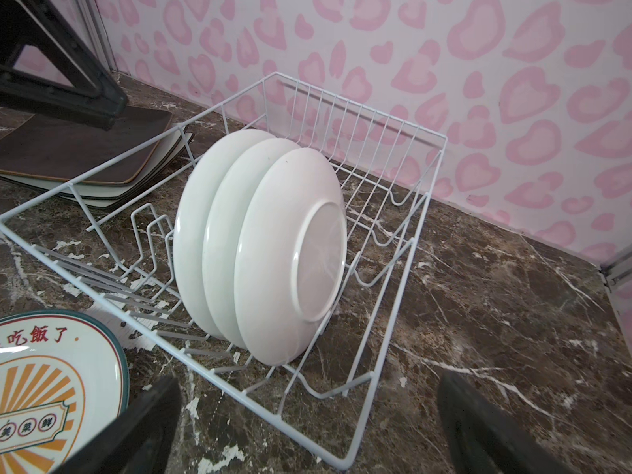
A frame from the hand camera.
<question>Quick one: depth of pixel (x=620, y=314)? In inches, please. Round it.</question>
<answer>The depth is 19 inches.</answer>
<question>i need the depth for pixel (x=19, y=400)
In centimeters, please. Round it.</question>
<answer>The depth is 22 centimeters.</answer>
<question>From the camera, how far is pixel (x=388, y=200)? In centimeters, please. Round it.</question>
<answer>Depth: 50 centimeters.</answer>
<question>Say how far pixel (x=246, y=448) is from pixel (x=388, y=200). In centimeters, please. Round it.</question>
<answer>~41 centimeters</answer>
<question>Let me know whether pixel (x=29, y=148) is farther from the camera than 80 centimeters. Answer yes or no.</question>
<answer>no</answer>
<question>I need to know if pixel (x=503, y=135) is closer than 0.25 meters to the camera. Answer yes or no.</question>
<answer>no</answer>
